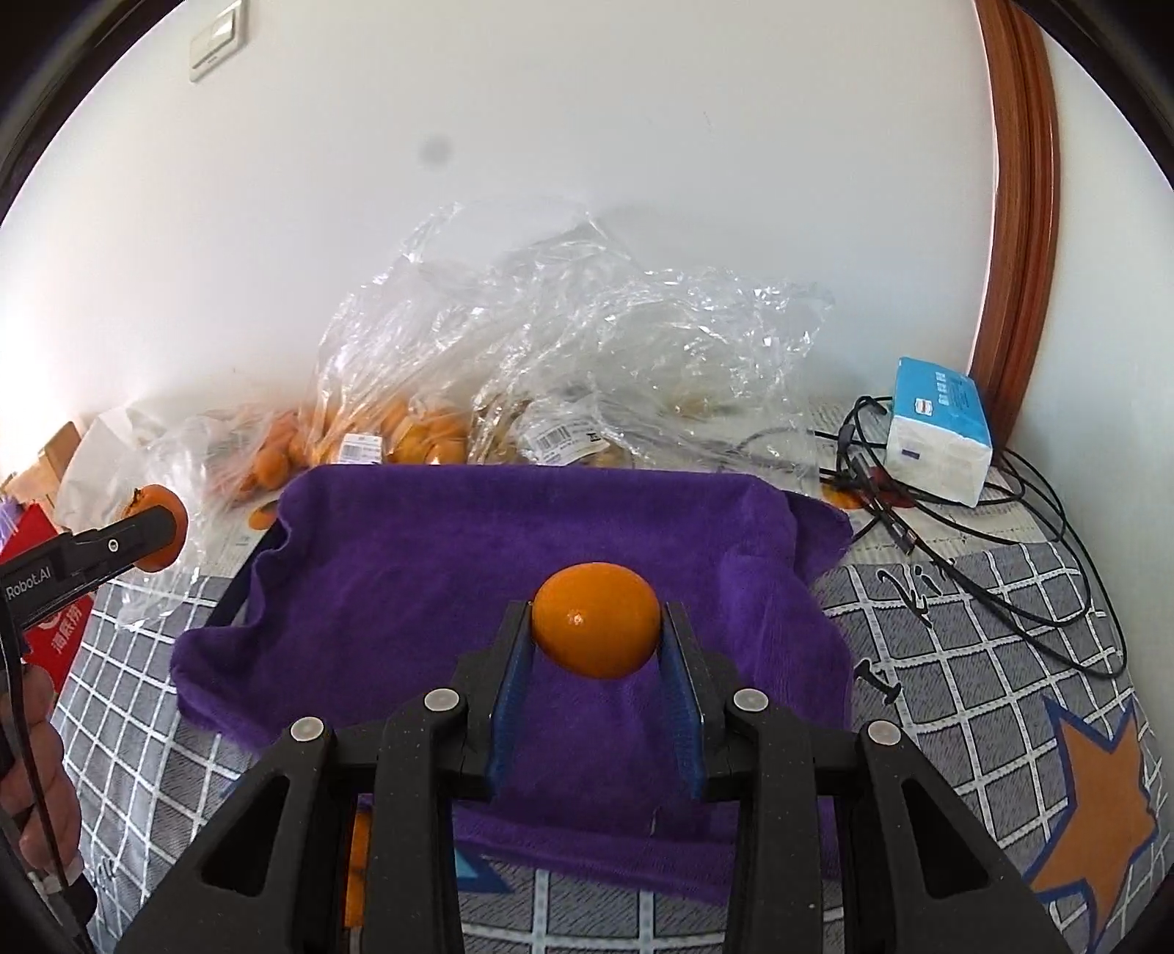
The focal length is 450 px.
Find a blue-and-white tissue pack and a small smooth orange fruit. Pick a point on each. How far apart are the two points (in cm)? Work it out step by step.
Blue-and-white tissue pack: pixel (939, 437), depth ≈ 25.7 cm
Small smooth orange fruit: pixel (596, 618), depth ≈ 10.4 cm
Gap across the image ≈ 25.9 cm
Depth gap = 25.7 - 10.4 = 15.3 cm
Distance = √(gap across the image² + depth gap²) = √(25.9² + 15.3²) = 30.1 cm
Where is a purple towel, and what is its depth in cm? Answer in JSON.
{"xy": [440, 558], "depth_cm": 27.3}
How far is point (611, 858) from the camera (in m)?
0.119
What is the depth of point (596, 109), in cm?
25.9
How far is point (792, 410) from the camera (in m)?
0.327
